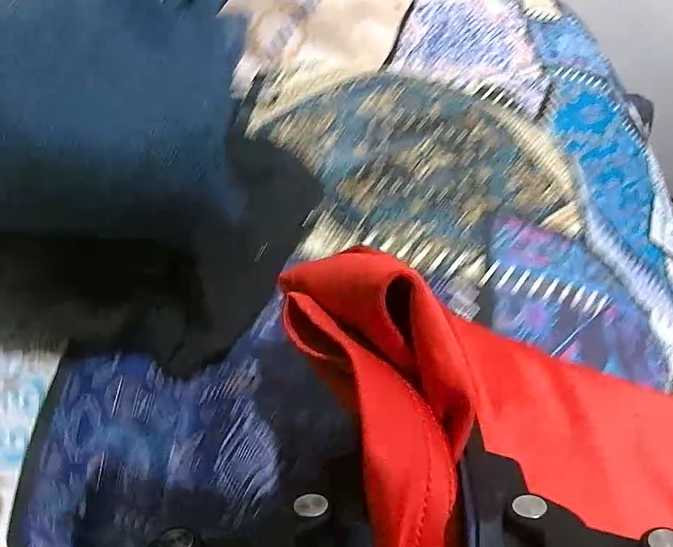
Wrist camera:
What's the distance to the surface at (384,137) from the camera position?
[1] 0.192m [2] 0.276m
2

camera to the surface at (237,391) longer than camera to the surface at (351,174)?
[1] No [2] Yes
1

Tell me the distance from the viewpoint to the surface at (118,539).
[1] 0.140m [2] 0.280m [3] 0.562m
1

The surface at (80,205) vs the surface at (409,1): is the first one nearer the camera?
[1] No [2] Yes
2

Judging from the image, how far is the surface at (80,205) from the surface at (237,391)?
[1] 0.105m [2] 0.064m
1

